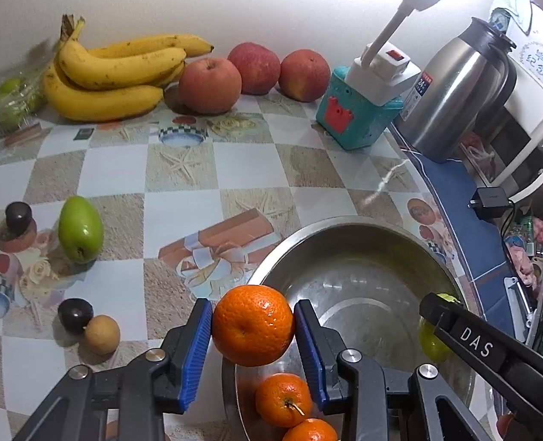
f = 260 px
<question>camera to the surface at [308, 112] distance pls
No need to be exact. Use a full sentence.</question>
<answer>The distance between the lens and the surface at [308, 112] is 35 cm.</answer>
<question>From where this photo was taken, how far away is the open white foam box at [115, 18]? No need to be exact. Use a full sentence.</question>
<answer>I can't tell, because I don't see any open white foam box.</answer>
